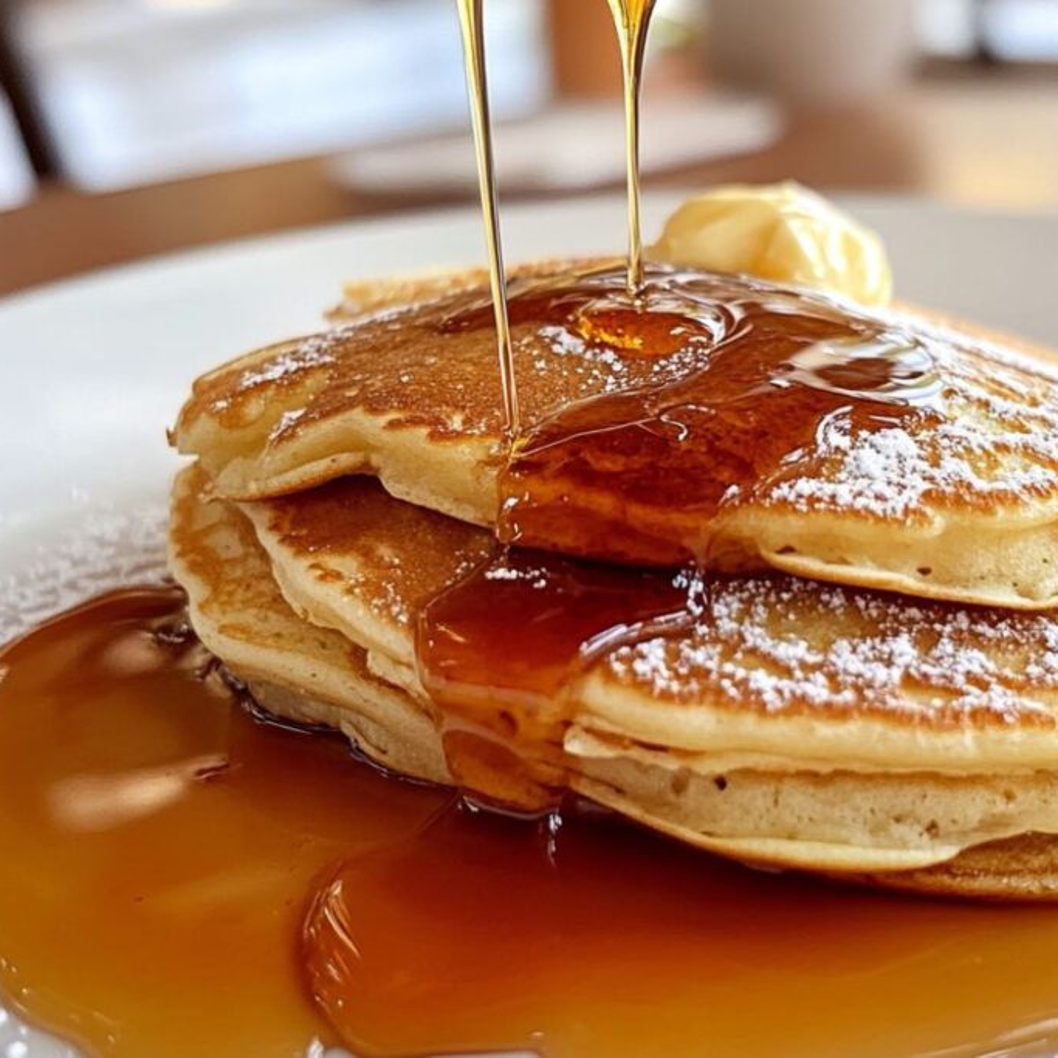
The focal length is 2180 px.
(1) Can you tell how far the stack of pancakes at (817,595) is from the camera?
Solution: 20.9 cm
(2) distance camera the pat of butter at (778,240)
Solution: 25.4 cm
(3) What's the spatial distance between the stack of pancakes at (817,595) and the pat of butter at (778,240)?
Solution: 6.1 cm
